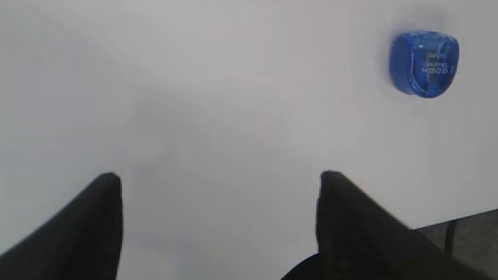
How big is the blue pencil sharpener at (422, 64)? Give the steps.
Actual size ≈ 3.9 cm
Endpoints: (417, 94), (429, 31)
Size in the image = √((429 - 417)² + (94 - 31)²) = 64 px
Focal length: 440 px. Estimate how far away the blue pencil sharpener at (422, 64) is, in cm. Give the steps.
Distance from the camera = focal length · actual size / size in the image = 440 · 3.9 / 64 = 26.8 cm
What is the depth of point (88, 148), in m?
0.247
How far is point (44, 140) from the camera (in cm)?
24.1
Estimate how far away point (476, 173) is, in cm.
30.7
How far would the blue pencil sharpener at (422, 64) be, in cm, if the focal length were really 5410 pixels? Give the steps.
Distance from the camera = focal length · actual size / size in the image = 5410 · 3.9 / 64 = 329.7 cm
